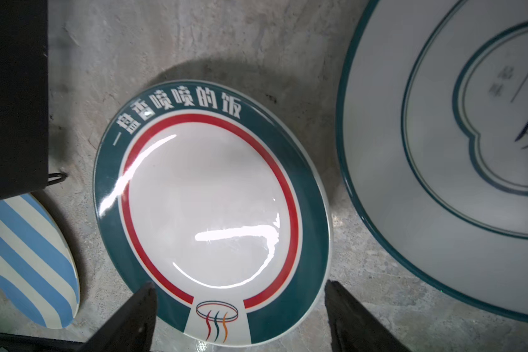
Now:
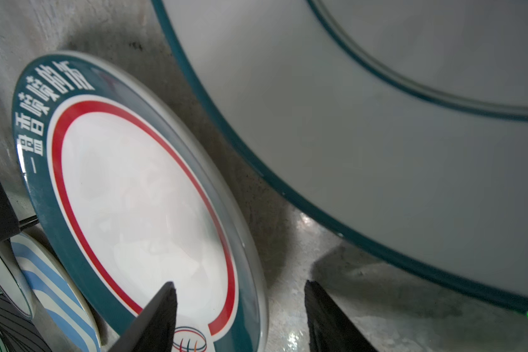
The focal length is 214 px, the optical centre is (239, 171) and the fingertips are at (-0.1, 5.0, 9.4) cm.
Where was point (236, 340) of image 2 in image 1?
[273, 313]
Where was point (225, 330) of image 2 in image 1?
[264, 304]
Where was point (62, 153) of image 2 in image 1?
[152, 138]
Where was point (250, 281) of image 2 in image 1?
[313, 270]
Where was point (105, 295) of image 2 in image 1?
[126, 257]
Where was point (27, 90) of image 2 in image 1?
[169, 91]
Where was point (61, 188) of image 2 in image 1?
[129, 164]
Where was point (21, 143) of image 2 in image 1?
[121, 119]
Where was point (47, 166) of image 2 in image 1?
[129, 143]
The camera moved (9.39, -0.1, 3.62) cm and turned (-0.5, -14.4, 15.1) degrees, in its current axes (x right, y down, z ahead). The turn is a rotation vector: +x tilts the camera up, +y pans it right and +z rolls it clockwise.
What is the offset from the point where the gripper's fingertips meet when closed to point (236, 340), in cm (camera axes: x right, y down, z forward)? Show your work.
Same point in image 1: (273, 313)
Lens distortion: small
With the camera's turn undone = (273, 313) rotated by (0.5, 14.4, -15.1) degrees = (371, 302)
Parallax in x = 371 − 236 = 135 px
Pixels from centre = 371 − 239 = 132 px
Depth = (focal length × move right − pixels from centre × move ahead) ÷ parallax = (214 × 9.39 − 132 × 3.62) ÷ 135 = (2009.46 − 477.84) ÷ 135 = 1531.62 ÷ 135 = 11.3 cm
Right of the camera ≈ -0.1 cm
Down from the camera ≈ 8.4 cm
From the fingertips = (right, down, depth) − fingertips = (-0.1, 8.4, 11.3) − (-0.1, 5.0, 9.4) = (0.0, 3.4, 1.9) cm
Is that point where the fingertips would close? no
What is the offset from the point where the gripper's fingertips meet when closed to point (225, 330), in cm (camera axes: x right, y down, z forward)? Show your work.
Same point in image 1: (264, 304)
Lens distortion: small
With the camera's turn undone = (264, 304) rotated by (0.5, 14.4, -15.1) degrees = (358, 293)
Parallax in x = 358 − 225 = 133 px
Pixels from centre = 358 − 239 = 119 px
Depth = (focal length × move right − pixels from centre × move ahead) ÷ parallax = (214 × 9.39 − 119 × 3.62) ÷ 133 = (2009.46 − 430.78) ÷ 133 = 1578.68 ÷ 133 = 11.9 cm
Right of the camera ≈ -0.8 cm
Down from the camera ≈ 8.3 cm
From the fingertips = (right, down, depth) − fingertips = (-0.8, 8.3, 11.9) − (-0.1, 5.0, 9.4) = (-0.7, 3.3, 2.5) cm
Is that point where the fingertips would close? no
